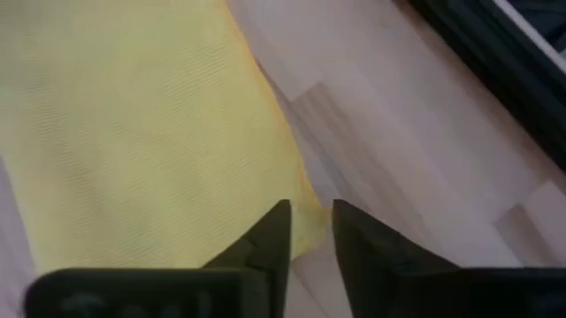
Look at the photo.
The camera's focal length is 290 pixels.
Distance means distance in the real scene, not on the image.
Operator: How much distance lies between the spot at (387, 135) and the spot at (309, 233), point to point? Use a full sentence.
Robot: The distance separating the spot at (387, 135) and the spot at (309, 233) is roughly 6.8 cm.
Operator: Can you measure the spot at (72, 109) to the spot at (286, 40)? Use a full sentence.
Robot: A string stretched from the spot at (72, 109) to the spot at (286, 40) would measure 12.7 cm.
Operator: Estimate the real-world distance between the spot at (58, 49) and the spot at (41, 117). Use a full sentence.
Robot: As the crow flies, the spot at (58, 49) to the spot at (41, 117) is 4.1 cm.
